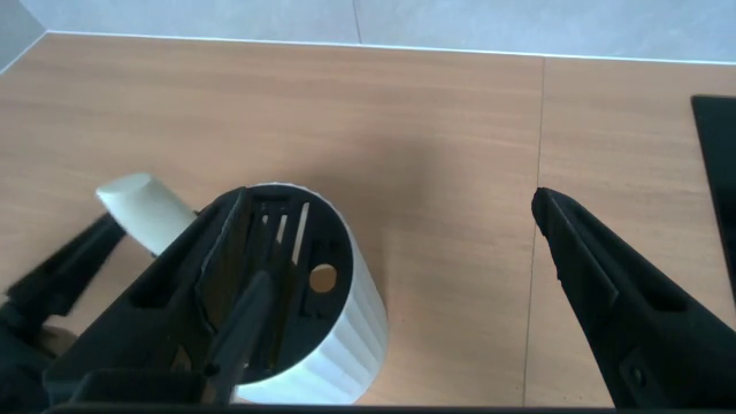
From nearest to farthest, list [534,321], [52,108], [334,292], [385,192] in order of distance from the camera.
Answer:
[334,292] < [534,321] < [385,192] < [52,108]

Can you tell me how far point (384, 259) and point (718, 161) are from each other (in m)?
0.462

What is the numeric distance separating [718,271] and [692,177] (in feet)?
0.448

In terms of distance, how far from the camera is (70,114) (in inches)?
30.35

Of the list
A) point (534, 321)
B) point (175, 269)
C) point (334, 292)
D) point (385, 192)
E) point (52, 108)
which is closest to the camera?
point (175, 269)

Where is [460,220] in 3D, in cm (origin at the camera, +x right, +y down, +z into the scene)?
(12.7, 1.9, 50.2)

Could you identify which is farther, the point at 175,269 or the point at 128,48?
the point at 128,48

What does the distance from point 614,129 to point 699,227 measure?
0.574 feet

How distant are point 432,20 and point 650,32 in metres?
0.327

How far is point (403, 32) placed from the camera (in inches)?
26.24

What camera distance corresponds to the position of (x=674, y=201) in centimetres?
47.6

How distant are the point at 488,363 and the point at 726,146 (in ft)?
1.472

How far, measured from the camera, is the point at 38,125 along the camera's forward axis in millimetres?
764

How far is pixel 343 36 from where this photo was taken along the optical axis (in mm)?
705

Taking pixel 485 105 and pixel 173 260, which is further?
pixel 485 105

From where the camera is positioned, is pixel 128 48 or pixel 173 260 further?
pixel 128 48

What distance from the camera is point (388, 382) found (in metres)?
0.402

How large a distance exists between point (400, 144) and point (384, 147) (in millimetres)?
26

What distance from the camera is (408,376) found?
0.403 m

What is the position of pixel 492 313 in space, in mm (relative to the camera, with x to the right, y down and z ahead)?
(145, 123, 428)

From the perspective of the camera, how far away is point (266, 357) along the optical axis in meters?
0.235

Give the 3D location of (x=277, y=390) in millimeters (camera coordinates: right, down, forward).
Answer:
(-56, 119, 243)

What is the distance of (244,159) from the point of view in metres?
0.622
